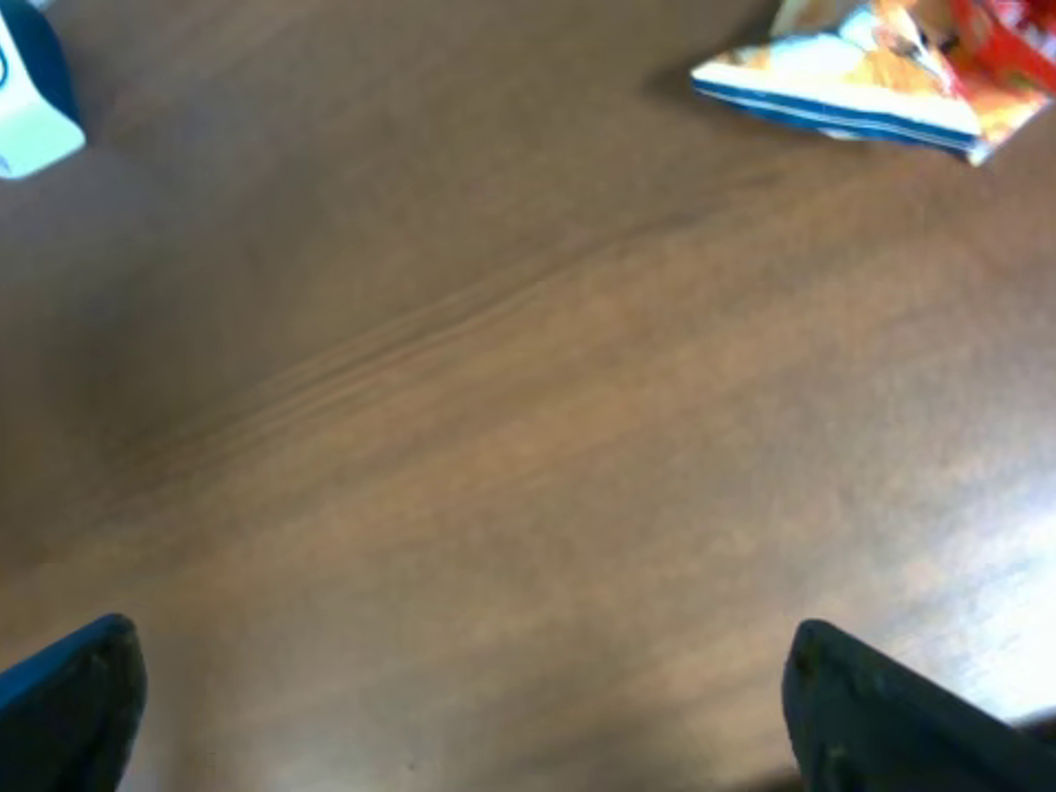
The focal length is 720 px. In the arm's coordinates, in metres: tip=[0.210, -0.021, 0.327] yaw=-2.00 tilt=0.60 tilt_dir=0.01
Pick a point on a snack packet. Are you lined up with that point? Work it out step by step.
Snack packet: at (874, 78)
Going straight down, the gripper lands at: (625, 515)
Offset right in the image ≈ 0.127 m
Offset up in the image ≈ 0.217 m
Image right, in the arm's axes = (cos(yaw), sin(yaw)) = (cos(-2.00), sin(-2.00)) = (-0.416, -0.909)
Image up, in the arm's axes = (-sin(yaw), cos(yaw)) = (0.909, -0.416)
Move = offset right × image right + offset up × image up = 0.127 × (-0.416, -0.909) + 0.217 × (0.909, -0.416) = (0.144, -0.206) m
Target = tip + move = (0.210, -0.021) + (0.144, -0.206) = (0.354, -0.227) m
Length of the move = √(0.144² + (-0.206)²) = 0.251 m
Lined up (within 0.02 m)? 0.251 ≥ 0.02, so no
